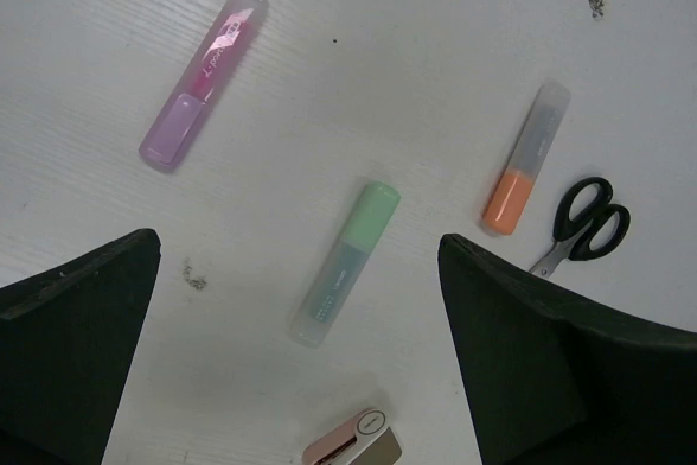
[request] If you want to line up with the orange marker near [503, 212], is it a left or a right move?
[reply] Right
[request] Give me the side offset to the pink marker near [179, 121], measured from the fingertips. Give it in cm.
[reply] 7.1 cm to the left
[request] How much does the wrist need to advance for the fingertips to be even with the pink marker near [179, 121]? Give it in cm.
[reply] Approximately 11.4 cm
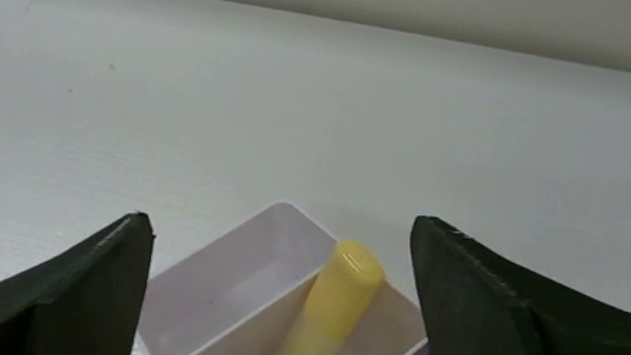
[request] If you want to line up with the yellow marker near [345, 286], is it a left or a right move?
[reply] Right
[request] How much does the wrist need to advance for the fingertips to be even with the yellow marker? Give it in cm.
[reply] Approximately 2.4 cm
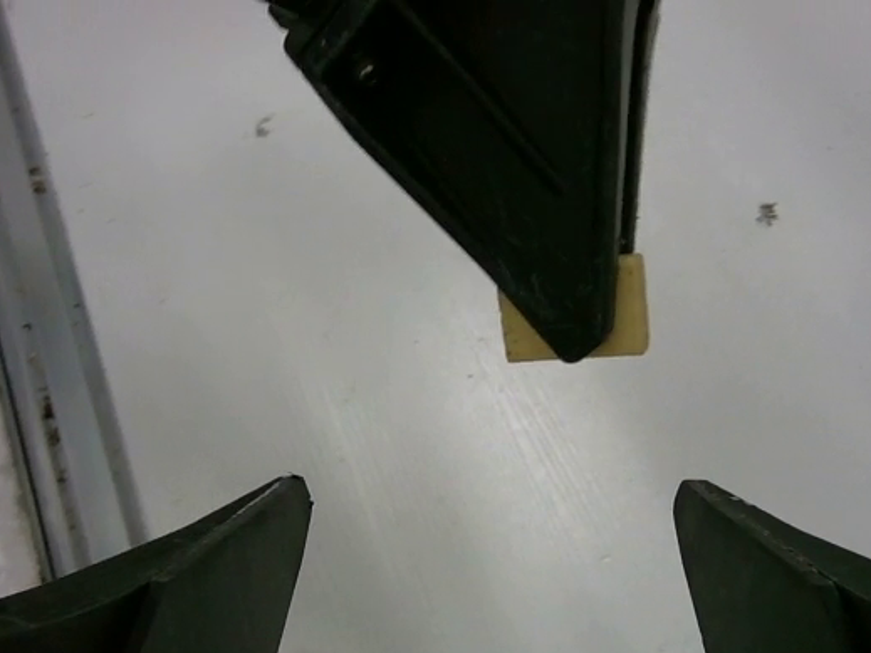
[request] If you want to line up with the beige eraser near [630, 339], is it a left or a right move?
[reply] Right
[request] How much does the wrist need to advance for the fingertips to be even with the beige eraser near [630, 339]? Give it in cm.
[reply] Approximately 2.4 cm
